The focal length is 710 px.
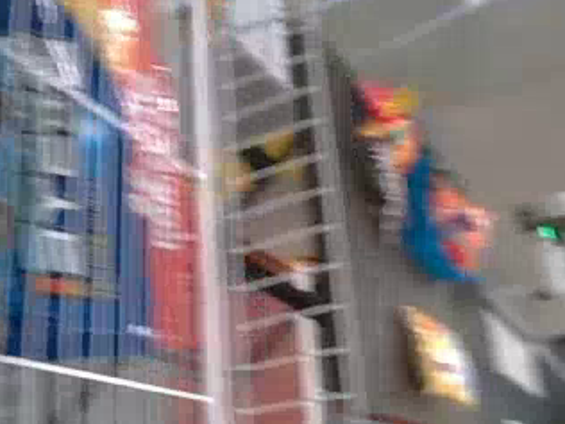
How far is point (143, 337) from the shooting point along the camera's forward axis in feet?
1.464

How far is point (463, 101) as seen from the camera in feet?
5.871

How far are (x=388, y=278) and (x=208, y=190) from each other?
95.6 cm

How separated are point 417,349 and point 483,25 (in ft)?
2.808

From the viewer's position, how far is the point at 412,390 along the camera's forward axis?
4.424ft

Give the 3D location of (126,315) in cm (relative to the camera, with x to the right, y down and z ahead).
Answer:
(-9.9, 6.6, 44.2)

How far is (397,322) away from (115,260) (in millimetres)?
1008

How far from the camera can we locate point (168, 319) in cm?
46.0

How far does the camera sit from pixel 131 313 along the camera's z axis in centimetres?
44.5

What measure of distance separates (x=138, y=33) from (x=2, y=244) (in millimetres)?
181

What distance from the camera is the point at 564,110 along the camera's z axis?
1856 mm

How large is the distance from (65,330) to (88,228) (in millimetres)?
65

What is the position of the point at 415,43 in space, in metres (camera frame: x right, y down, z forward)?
(0.342, -0.432, 1.840)

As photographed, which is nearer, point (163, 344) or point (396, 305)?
point (163, 344)

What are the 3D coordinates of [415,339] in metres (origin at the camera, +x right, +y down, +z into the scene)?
(0.263, 0.253, 1.390)

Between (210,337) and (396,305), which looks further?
(396,305)

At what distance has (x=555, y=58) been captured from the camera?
66.06 inches

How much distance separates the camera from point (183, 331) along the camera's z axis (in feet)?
1.523

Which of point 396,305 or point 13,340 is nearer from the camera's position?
point 13,340

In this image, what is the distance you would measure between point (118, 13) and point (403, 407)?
0.993 meters

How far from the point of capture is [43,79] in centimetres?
45.2
